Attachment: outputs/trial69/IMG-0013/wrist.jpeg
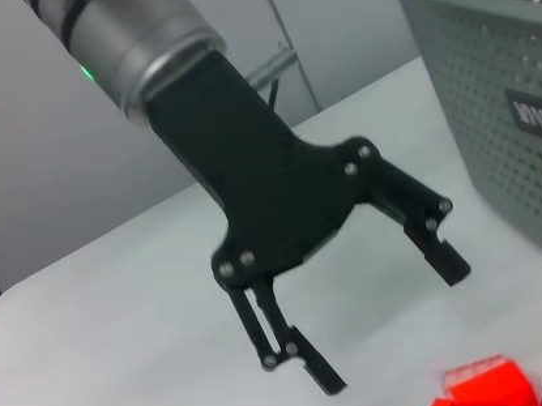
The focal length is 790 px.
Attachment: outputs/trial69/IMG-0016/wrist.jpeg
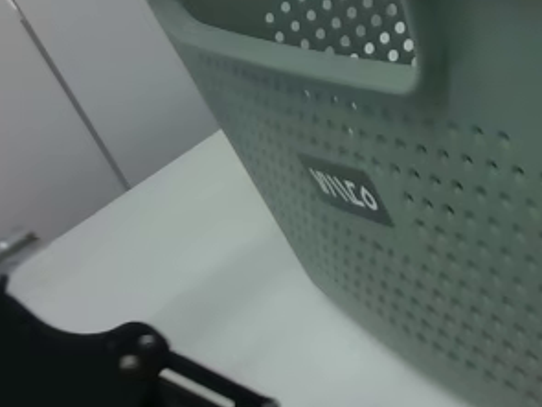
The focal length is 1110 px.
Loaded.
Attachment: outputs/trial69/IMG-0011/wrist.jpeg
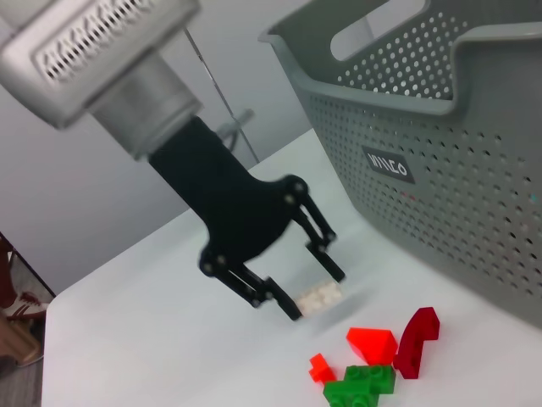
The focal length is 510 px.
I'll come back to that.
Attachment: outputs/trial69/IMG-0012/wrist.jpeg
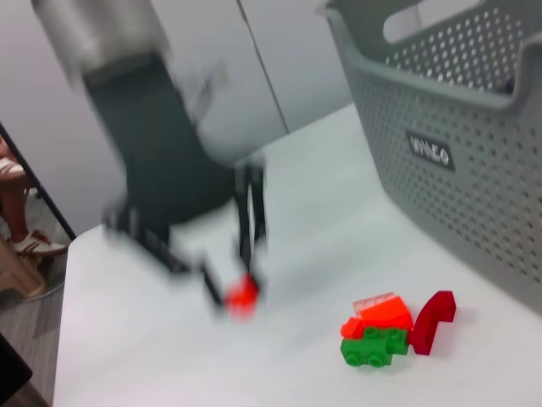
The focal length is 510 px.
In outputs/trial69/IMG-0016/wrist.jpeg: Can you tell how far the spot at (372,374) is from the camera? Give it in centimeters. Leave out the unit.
46.5
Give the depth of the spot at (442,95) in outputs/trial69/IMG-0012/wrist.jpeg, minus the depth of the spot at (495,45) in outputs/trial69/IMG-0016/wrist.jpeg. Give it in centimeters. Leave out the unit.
5.7
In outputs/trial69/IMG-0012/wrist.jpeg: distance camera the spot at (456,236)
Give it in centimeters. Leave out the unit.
38.4
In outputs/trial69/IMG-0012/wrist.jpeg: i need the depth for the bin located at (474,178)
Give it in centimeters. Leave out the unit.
32.2
